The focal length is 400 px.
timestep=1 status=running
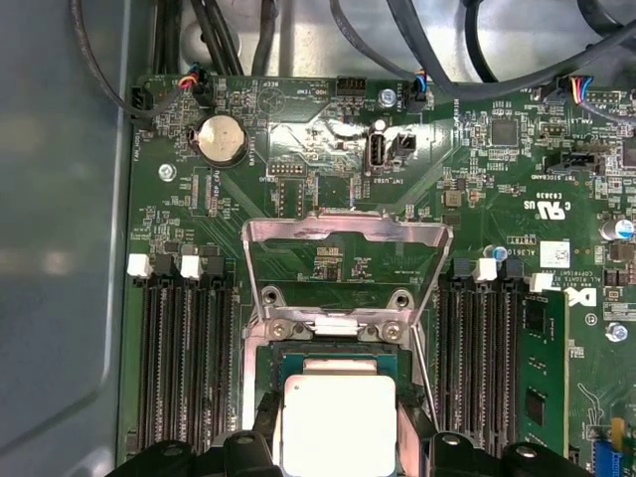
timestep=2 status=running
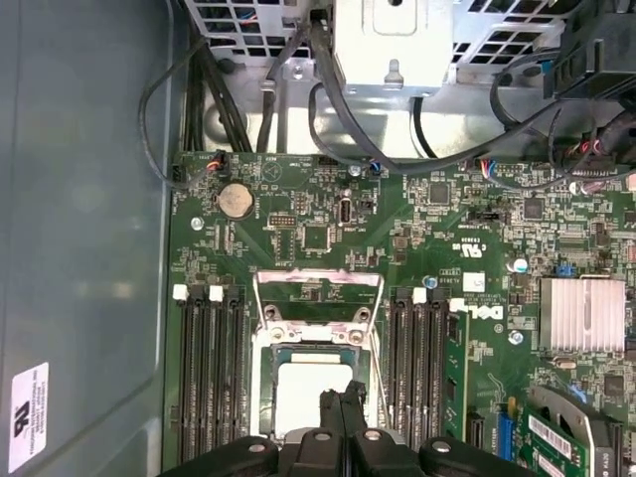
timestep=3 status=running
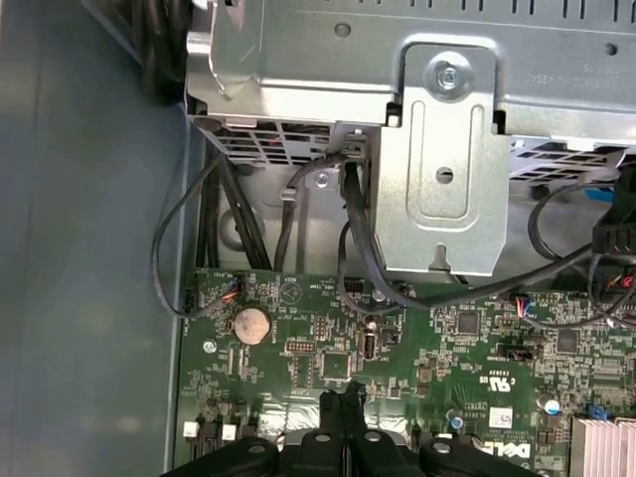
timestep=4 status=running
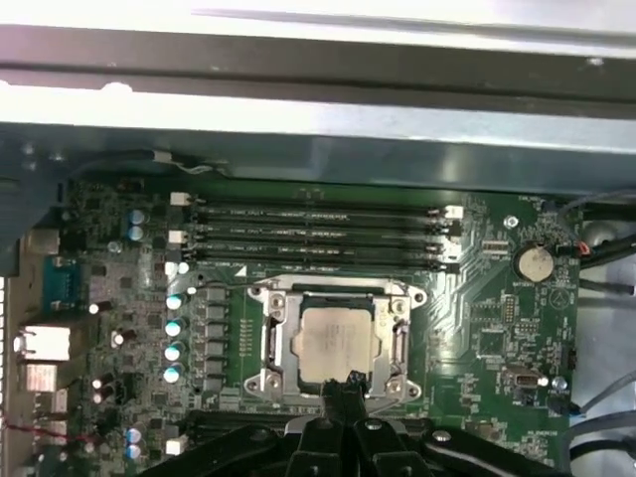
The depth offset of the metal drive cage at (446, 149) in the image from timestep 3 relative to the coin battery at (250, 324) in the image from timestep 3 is -0.075 m.
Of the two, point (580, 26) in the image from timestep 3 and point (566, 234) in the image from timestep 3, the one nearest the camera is point (580, 26) in the image from timestep 3.
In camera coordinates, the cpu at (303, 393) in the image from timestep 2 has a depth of 0.228 m.
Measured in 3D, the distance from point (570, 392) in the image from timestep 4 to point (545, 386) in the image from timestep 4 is 0.016 m.
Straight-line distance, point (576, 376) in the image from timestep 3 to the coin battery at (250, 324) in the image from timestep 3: 0.190 m.
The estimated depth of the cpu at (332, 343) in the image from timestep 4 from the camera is 0.223 m.
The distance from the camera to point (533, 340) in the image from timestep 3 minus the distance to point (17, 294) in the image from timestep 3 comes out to 0.123 m.
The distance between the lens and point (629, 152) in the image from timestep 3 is 0.157 m.
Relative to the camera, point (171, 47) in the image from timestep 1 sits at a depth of 0.188 m.
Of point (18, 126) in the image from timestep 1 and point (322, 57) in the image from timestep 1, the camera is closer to point (18, 126) in the image from timestep 1.
